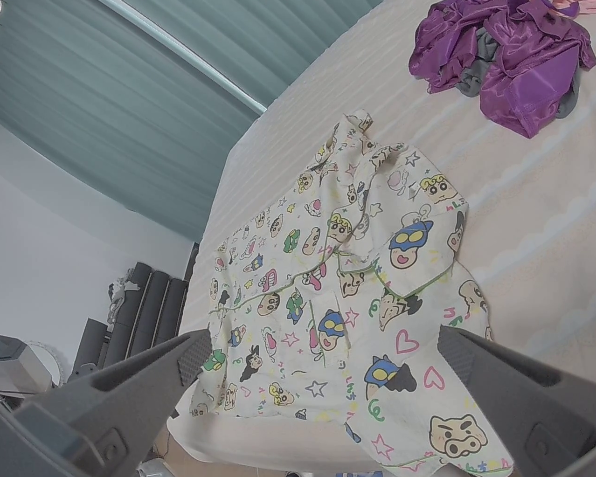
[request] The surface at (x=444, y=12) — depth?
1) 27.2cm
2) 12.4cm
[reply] 1)
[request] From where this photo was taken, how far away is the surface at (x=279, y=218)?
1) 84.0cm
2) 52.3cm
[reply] 2)
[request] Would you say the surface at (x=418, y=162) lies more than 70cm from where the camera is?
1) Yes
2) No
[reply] 2)
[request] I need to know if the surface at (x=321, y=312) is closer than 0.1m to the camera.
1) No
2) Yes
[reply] 1)
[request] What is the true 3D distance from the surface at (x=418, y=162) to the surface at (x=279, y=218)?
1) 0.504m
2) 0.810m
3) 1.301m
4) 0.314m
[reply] 4)
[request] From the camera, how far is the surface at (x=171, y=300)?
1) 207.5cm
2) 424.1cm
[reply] 1)
